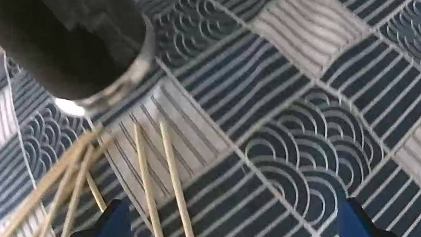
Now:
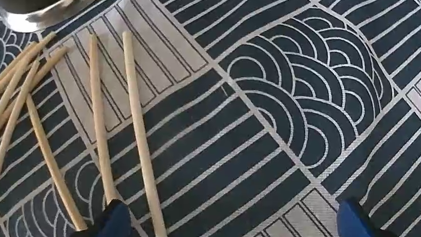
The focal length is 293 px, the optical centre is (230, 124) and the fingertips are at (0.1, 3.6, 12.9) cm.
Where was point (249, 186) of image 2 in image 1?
out of view
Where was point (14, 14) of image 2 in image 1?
[62, 99]
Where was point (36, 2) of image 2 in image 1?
[81, 92]
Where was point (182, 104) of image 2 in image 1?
[211, 181]
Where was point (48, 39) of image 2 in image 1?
[99, 128]
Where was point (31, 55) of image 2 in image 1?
[86, 141]
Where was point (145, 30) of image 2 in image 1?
[178, 118]
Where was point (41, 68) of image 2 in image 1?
[95, 151]
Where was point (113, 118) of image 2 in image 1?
[160, 193]
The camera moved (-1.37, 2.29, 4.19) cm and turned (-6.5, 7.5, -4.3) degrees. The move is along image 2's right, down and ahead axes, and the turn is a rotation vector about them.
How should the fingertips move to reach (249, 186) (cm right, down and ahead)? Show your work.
Same point in image 1: out of view, so can't triangulate
Estimated depth ~ 12.5 cm
Right of the camera = (x - centre x) * depth / focal length = (249 - 230) * 12.5 / 293 = 0.8 cm
Down from the camera = (y - centre y) * depth / focal length = (186 - 124) * 12.5 / 293 = 2.6 cm
Offset = (right, down, depth) - fingertips = (0.8, 2.6, 12.5) - (0.1, 3.6, 12.9) = (0.7, -1.0, -0.4) cm
Between the fingers? maybe
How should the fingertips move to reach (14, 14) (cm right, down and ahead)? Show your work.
Same point in image 1: (62, 99)
Lens distortion: too large to triangulate
Estimated depth ~ 15.5 cm
Right of the camera ~ -15.4 cm
Down from the camera ~ -7.8 cm
Offset = (right, down, depth) - fingertips = (-15.4, -7.8, 15.5) - (0.1, 3.6, 12.9) = (-15.5, -11.4, 2.6) cm
Between the fingers? no
